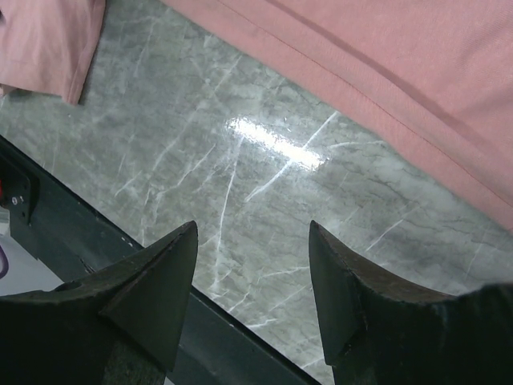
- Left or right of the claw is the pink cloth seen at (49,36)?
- To bring the tool in line with the pink cloth seen at (49,36), nudge it left.
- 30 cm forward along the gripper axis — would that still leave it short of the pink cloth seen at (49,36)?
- Nope
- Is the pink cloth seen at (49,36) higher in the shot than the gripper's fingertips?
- Yep.
